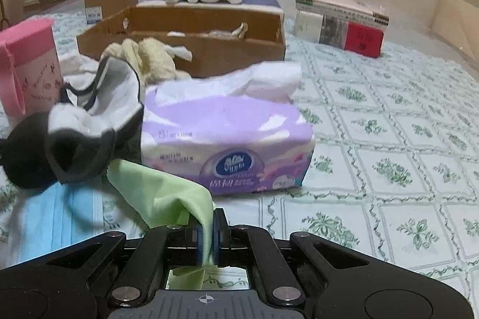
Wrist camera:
Q1. Between saying the pink cup is on the photo's right and saying it is on the photo's left, which is accurate, the first or the second?
A1. the second

Q2. Suppose I rotate this shot 90° clockwise to make it portrait. Will the purple tissue pack sit lower or higher in the frame than the pink cup?
A2. lower

Q3. Reading the image line by line, starting at the top like a page of text, which of the purple tissue pack or the pink cup comes earlier?
A3. the pink cup

Q4. Which thirds line could the light green cloth seen at x=164, y=199 reach without crossing the centre of the frame: left or right?
A4. left

